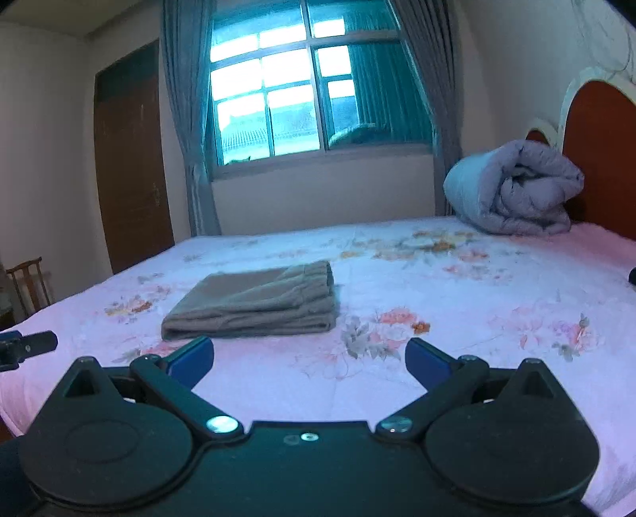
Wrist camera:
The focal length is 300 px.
<question>Identify whichever of the point at x=354, y=231 and the point at x=433, y=125 lies farther from the camera.
1) the point at x=354, y=231
2) the point at x=433, y=125</question>
<answer>2) the point at x=433, y=125</answer>
<question>Now determine: the point at x=208, y=152 or the point at x=441, y=219, which is farther from the camera?
1) the point at x=208, y=152
2) the point at x=441, y=219</question>
<answer>1) the point at x=208, y=152</answer>
<question>Is the separation between the point at x=423, y=403 and the camera under 0.1 m?
1) No
2) Yes</question>
<answer>2) Yes</answer>
<question>Need depth of the point at x=256, y=187 from the camera.
1) 1.9 m
2) 5.1 m
3) 3.1 m
4) 1.2 m</question>
<answer>1) 1.9 m</answer>
<question>Distance from the point at x=441, y=219 to the point at x=256, y=187?
1) 1.2 m
2) 2.5 m
3) 0.6 m
4) 0.3 m</question>
<answer>1) 1.2 m</answer>
